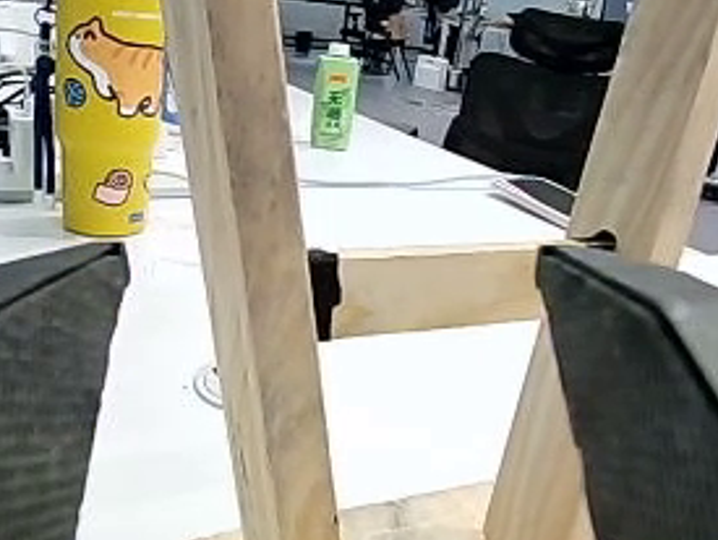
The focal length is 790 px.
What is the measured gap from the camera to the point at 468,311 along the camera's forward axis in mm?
245

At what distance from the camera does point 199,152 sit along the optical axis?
19.8cm

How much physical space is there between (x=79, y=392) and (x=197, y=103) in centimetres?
11.8

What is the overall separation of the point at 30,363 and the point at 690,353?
59mm

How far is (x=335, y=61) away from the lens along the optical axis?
101.7 centimetres

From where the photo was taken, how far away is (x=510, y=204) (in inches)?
35.19

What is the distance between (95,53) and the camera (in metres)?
0.578

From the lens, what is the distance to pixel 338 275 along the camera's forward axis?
0.723ft

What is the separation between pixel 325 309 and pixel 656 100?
0.133 metres

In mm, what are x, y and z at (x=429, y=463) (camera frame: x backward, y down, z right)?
(-389, 92, 33)

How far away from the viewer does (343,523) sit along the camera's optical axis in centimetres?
30.3

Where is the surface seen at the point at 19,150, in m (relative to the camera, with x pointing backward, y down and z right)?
(-0.681, -0.106, -0.301)

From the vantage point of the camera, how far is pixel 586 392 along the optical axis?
0.286 ft

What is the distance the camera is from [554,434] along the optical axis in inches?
10.92

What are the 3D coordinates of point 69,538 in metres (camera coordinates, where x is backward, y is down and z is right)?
(-0.083, 0.028, -0.030)
